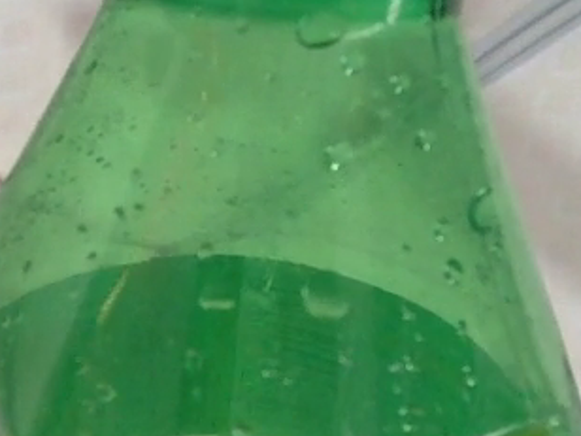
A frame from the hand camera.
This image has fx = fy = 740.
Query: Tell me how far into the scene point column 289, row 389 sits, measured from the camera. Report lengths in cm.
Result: about 6.3 cm
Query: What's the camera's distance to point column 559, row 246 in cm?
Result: about 72.6 cm
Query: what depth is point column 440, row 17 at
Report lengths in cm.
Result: about 8.0 cm
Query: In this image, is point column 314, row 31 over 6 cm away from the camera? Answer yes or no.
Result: yes
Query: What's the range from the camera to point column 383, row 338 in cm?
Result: about 6.7 cm
